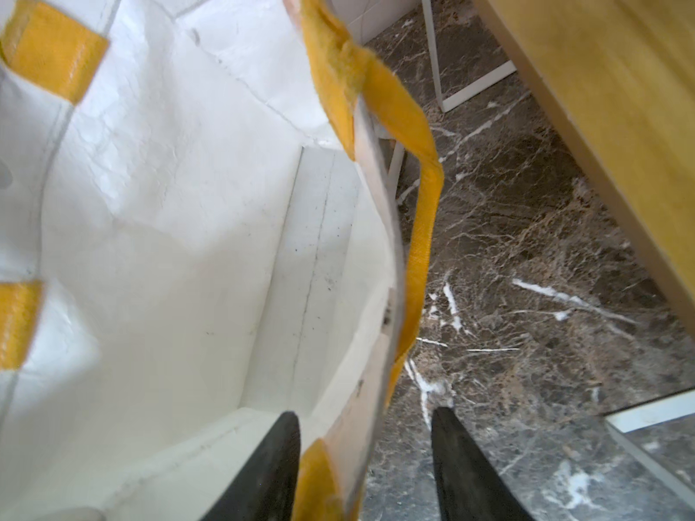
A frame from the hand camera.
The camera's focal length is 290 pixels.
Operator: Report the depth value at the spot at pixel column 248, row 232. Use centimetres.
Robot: Approximately 30.1 centimetres.
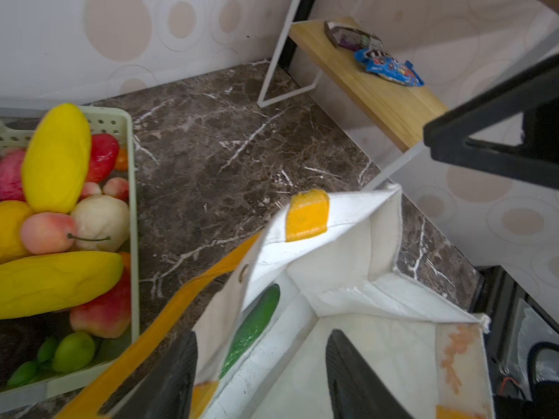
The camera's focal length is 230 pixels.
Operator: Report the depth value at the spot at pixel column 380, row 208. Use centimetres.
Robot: Approximately 20.6 centimetres.
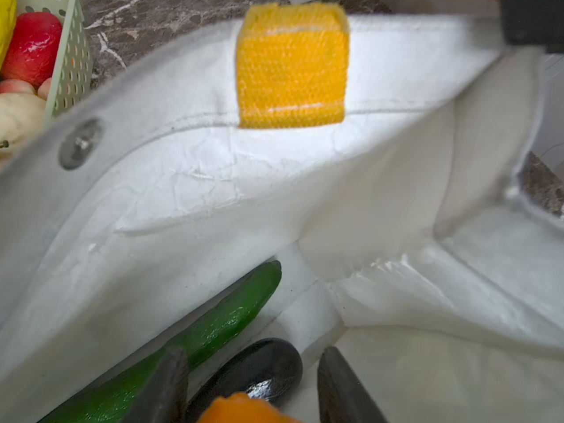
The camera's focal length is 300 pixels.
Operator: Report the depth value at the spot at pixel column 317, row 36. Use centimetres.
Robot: Approximately 9.4 centimetres.
